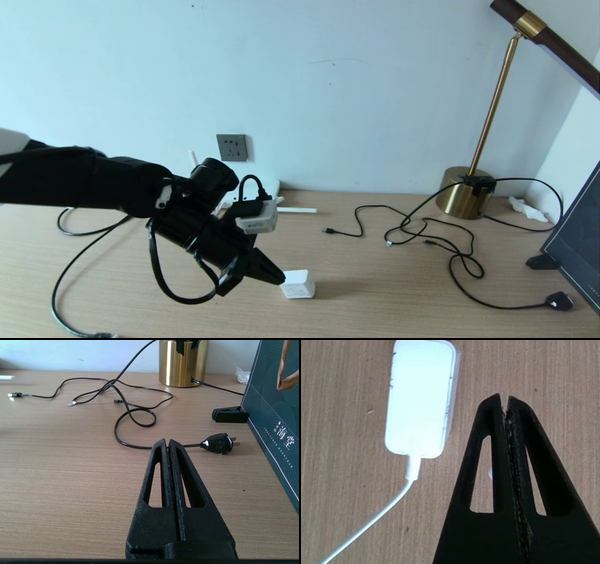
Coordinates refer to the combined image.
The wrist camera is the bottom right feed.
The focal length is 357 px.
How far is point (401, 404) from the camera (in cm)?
16.2
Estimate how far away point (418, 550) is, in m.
0.201
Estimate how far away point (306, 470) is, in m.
0.204
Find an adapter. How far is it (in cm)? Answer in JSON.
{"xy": [421, 396], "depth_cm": 16.1}
